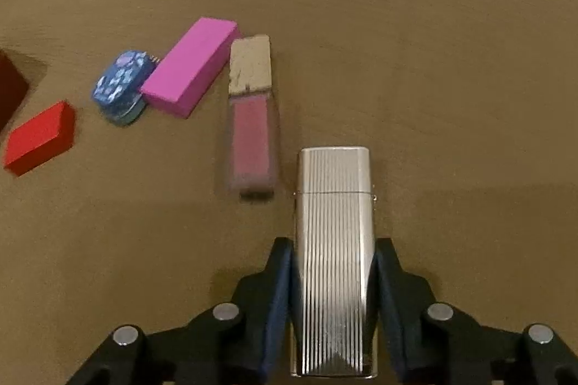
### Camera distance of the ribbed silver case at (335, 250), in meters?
0.108

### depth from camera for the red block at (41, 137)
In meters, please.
0.155

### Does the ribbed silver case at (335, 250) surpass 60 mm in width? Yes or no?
no

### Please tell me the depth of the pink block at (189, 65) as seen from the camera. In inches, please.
6.5

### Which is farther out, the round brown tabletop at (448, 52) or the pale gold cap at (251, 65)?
round brown tabletop

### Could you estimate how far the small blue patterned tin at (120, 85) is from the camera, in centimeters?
15.8

